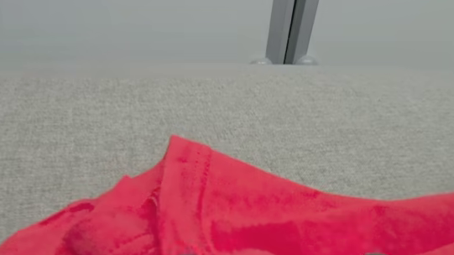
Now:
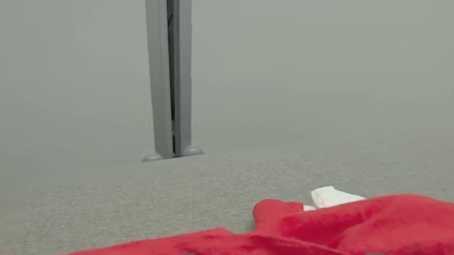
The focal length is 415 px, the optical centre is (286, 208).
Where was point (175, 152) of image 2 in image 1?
[287, 58]
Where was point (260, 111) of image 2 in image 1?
[395, 24]
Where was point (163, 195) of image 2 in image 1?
[312, 113]
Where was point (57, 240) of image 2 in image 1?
hidden
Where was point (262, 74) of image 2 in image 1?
out of view
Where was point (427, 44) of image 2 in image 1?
out of view
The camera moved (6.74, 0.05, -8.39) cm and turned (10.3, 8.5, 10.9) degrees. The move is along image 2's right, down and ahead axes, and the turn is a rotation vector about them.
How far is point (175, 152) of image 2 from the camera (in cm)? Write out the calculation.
Match in image 1: (287, 58)
Lens distortion: small
With the camera's turn undone = (287, 58) rotated by (-10.3, -8.5, -10.9) degrees = (206, 144)
Shift in x = 206 − 175 = 31 px
Pixels from centre = 206 − 286 = -80 px
Depth = (focal length × move right − pixels from centre × move ahead) / shift = (415 × 6.74 − (-80) × (-8.39)) / 31 = (2797.1 − 671.2) / 31 = 2125.9 / 31 = 68.6 cm
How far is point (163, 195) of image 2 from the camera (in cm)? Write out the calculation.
Match in image 1: (312, 113)
Lens distortion: small
With the camera's turn undone = (312, 113) rotated by (-10.3, -8.5, -10.9) degrees = (240, 191)
Shift in x = 240 − 163 = 77 px
Pixels from centre = 240 − 286 = -46 px
Depth = (focal length × move right − pixels from centre × move ahead) / shift = (415 × 6.74 − (-46) × (-8.39)) / 77 = (2797.1 − 385.94) / 77 = 2411.16 / 77 = 31.3 cm
